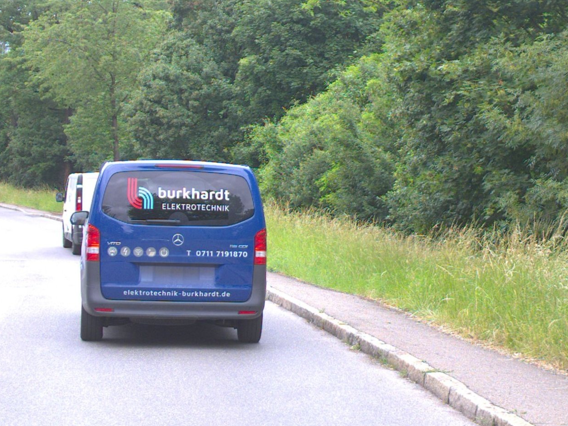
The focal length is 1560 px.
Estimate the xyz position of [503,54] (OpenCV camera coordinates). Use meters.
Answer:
(3.64, -2.62, 25.92)

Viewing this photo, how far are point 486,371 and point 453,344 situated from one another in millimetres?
3210

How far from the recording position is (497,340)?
54.6 feet

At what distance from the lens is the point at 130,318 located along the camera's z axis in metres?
14.7

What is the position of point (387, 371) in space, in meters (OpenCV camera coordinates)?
(0.94, 1.43, 14.19)

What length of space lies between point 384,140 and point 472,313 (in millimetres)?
21107

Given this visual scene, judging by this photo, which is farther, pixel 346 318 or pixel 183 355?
pixel 346 318

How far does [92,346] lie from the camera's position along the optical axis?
623 inches

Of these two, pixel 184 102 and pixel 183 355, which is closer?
pixel 183 355

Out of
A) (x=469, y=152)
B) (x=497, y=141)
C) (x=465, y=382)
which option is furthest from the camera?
(x=469, y=152)

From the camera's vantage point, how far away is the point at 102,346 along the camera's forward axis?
51.0 ft

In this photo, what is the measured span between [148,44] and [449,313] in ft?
188

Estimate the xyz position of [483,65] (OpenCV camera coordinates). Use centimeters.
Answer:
(333, -245, 2609)

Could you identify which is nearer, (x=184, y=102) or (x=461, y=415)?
(x=461, y=415)

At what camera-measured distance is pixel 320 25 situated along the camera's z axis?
5860 centimetres

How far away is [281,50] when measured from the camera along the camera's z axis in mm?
58462

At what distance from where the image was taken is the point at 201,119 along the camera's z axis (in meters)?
60.8

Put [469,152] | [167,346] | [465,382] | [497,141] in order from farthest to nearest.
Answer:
[469,152]
[497,141]
[167,346]
[465,382]

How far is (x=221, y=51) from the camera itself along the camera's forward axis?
6254 centimetres

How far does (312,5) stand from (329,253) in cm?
2635

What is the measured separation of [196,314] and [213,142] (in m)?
46.5

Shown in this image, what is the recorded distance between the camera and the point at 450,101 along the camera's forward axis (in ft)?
91.4

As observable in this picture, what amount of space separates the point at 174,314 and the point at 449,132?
15025mm
